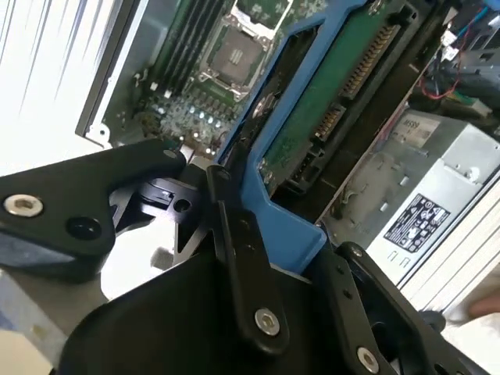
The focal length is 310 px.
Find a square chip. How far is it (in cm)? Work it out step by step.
Location: (237, 58)
Edges: (226, 83), (246, 35)
Apparent span = sqrt((246 - 226)^2 + (83 - 35)^2) = 52 px
Actual span: about 6.8 cm
Distance = focal length * actual span / apparent span = 310 * 6.8 / 52 = 40.5 cm
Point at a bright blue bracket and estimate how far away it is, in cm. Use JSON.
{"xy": [294, 240], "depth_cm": 11.2}
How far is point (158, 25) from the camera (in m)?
0.37
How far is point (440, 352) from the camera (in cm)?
8.6
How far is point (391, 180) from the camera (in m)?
0.39
